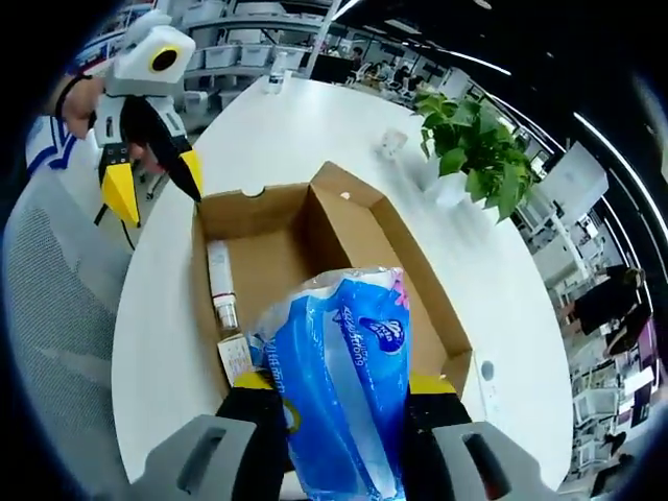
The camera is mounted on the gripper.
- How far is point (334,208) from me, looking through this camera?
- 0.282 metres.
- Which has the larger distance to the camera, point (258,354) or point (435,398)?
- Point (258,354).
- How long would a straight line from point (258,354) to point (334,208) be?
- 0.222 metres.
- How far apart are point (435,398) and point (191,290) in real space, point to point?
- 0.289 metres.
